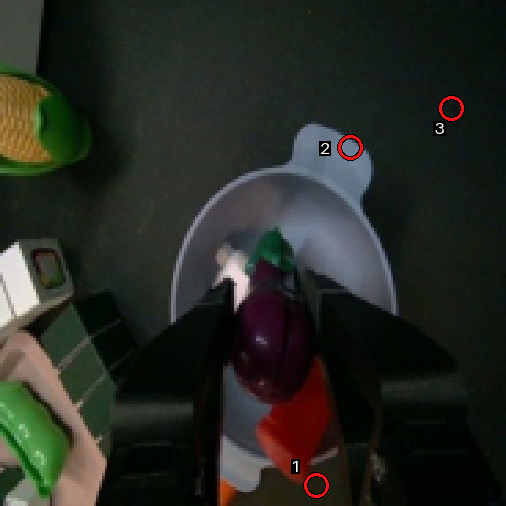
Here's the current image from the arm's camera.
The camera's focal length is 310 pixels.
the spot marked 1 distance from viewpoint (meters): 0.200
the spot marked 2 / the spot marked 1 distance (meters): 0.161
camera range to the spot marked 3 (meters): 0.171
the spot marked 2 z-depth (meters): 0.144
